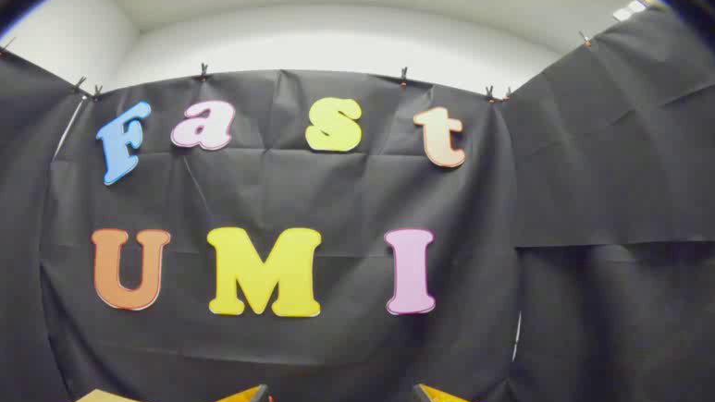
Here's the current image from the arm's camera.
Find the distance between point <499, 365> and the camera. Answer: Approx. 0.804 m
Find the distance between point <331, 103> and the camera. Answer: Approx. 1.038 m
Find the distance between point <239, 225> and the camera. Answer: Approx. 0.871 m
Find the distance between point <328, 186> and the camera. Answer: Approx. 0.957 m
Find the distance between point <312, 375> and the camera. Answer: Approx. 0.759 m
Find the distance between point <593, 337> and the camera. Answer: Approx. 0.539 m
